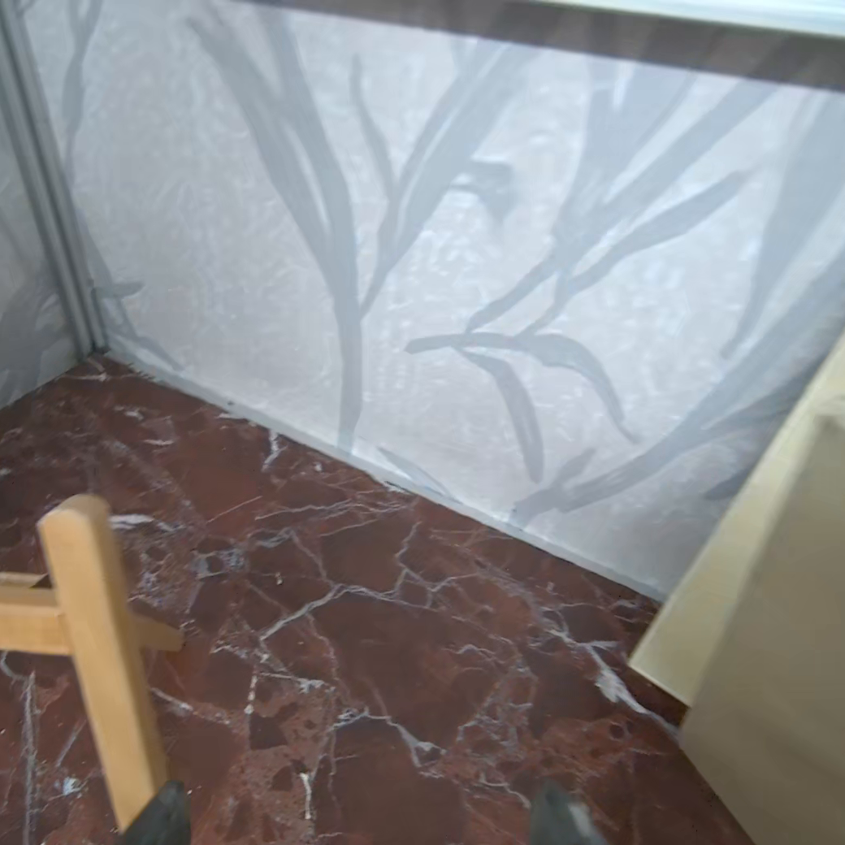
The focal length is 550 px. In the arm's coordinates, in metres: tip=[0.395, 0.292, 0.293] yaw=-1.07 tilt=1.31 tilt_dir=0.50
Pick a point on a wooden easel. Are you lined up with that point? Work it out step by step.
Wooden easel: pixel (77, 617)
Going straight down, the gripper lands: below the image
Offset right in the image ≈ -0.099 m
Offset up in the image ≈ 0.079 m
Image right, in the arm's axes = (cos(yaw), sin(yaw)) = (cos(-1.07), sin(-1.07)) = (0.480, -0.877)
Image up, in the arm's axes = (-sin(yaw), cos(yaw)) = (0.877, 0.480)
Move = offset right × image right + offset up × image up = -0.099 × (0.480, -0.877) + 0.079 × (0.877, 0.480) = (0.022, 0.125) m
Goal = tip + move = (0.395, 0.292) + (0.022, 0.125) = (0.417, 0.417) m
Distance to move = √(0.022² + 0.125²) = 0.127 m
Lined up (within 0.02 m)? 0.127 ≥ 0.02, so no
